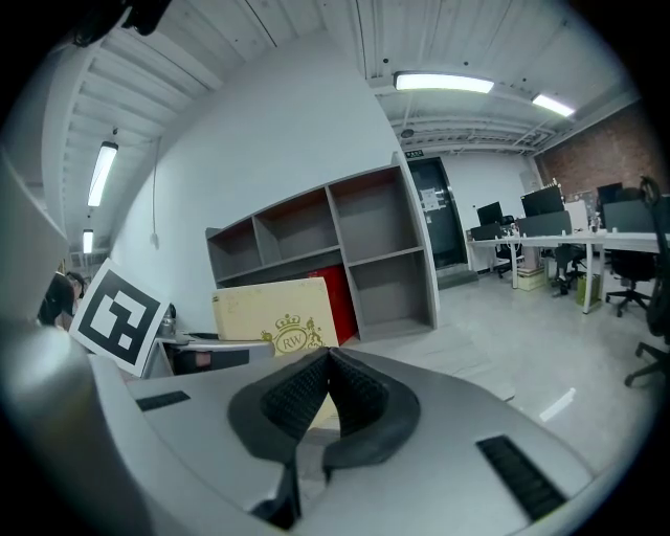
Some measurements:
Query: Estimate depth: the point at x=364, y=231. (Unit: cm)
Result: 59.4 centimetres
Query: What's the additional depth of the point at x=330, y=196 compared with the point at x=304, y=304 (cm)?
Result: 27.9 centimetres
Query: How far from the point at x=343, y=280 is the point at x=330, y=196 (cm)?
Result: 29.3 centimetres
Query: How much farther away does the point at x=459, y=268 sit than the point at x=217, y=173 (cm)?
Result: 195.9 centimetres
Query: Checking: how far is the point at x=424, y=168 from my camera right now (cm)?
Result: 263.3 centimetres
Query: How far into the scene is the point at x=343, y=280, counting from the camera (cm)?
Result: 57.3 centimetres
